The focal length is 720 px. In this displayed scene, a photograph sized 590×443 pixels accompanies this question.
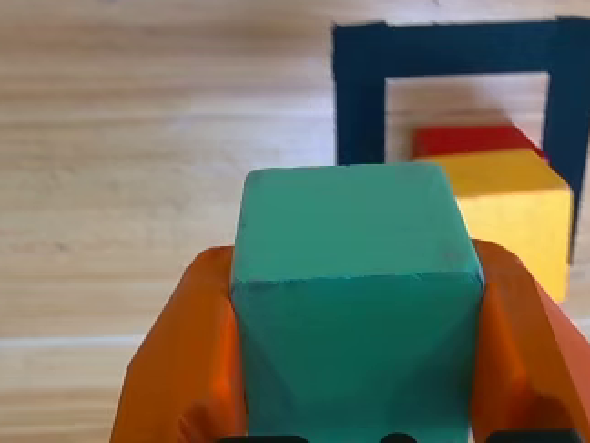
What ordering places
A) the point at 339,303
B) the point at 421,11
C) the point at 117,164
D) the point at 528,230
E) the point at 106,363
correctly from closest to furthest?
the point at 339,303, the point at 528,230, the point at 421,11, the point at 117,164, the point at 106,363

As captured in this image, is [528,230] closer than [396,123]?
Yes

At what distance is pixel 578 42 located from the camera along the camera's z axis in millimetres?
267

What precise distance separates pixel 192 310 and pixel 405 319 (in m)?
0.035

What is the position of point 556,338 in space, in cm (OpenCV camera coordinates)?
(3.9, 1.7, 10.5)

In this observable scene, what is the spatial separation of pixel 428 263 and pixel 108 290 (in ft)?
0.702

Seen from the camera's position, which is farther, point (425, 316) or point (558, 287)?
point (558, 287)

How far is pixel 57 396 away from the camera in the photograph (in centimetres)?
32.7

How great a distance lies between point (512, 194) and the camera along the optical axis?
205 millimetres

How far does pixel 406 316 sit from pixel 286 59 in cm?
16.9

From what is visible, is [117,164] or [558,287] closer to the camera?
[558,287]

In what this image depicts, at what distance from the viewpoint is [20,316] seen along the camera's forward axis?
31.0cm

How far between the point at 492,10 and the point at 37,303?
220mm

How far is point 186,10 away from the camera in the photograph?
26.0 cm

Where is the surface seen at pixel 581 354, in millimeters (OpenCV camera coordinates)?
(42, 20, 105)

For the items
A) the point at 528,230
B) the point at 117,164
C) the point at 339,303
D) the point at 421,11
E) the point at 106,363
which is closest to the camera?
the point at 339,303

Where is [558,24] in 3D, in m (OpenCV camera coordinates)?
(0.098, -0.073, 0.264)

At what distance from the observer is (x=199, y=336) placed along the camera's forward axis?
0.365 ft

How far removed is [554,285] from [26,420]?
245 mm

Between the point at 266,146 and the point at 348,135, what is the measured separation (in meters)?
0.032

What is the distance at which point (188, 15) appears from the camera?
26.1 cm

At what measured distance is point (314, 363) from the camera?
124mm

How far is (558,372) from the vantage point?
0.325ft
